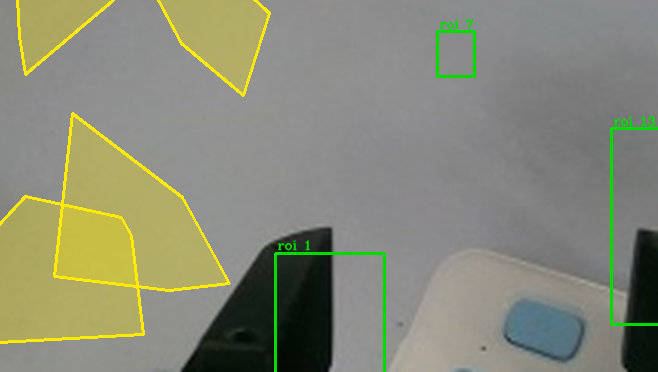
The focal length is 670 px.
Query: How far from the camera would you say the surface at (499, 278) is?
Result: ~165 mm
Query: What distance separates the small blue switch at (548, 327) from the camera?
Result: ~154 mm
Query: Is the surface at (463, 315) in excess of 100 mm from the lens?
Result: yes
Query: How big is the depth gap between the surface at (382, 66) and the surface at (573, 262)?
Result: ~60 mm
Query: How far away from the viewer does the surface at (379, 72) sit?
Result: ~247 mm
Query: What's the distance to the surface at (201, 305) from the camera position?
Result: ~231 mm
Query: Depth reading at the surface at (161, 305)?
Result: ~238 mm
